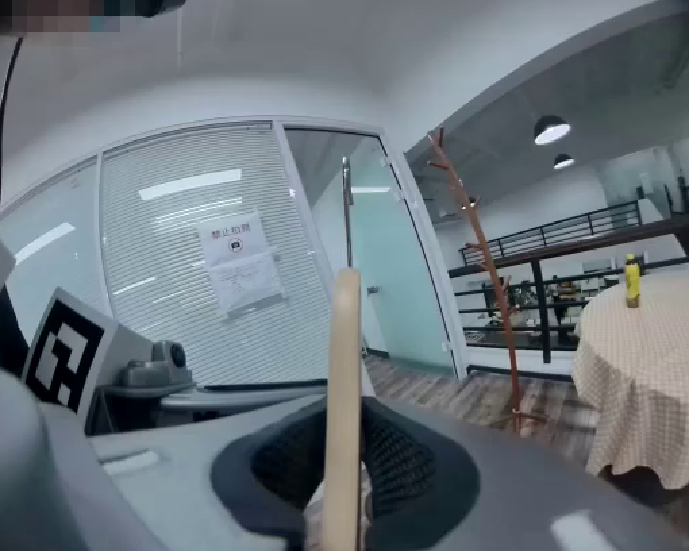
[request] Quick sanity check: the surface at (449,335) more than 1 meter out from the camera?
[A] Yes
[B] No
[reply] [A]
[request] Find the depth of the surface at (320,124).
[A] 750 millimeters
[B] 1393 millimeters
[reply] [B]
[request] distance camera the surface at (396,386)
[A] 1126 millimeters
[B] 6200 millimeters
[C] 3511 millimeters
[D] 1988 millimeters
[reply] [D]
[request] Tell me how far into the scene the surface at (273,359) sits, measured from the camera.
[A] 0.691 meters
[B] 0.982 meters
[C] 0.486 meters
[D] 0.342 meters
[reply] [B]
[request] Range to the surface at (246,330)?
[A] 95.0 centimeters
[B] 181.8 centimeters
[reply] [A]
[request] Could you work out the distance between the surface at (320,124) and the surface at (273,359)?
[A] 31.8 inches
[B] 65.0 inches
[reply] [B]
